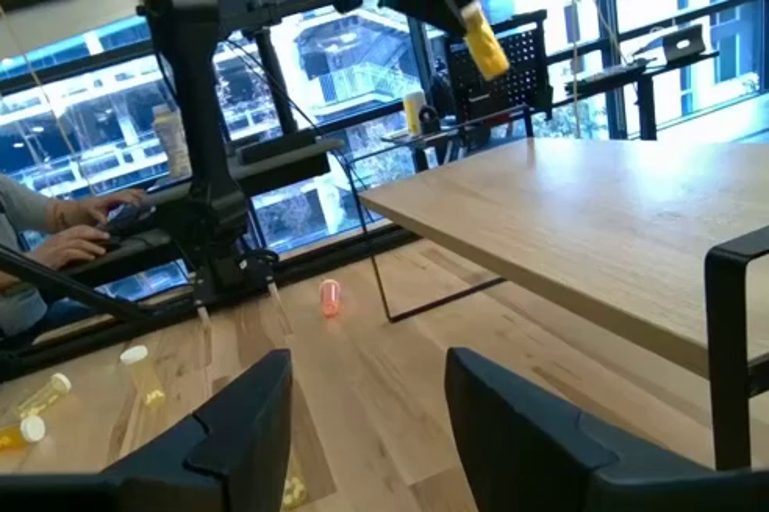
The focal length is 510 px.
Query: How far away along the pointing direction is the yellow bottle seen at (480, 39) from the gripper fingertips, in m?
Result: Something like 0.409 meters.
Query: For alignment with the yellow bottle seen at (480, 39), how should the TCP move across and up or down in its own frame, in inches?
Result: The gripper should go 4.9 inches right and 4.0 inches up.
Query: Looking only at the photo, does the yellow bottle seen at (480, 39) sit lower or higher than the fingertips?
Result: In the photo, the yellow bottle seen at (480, 39) appears higher than the fingertips.
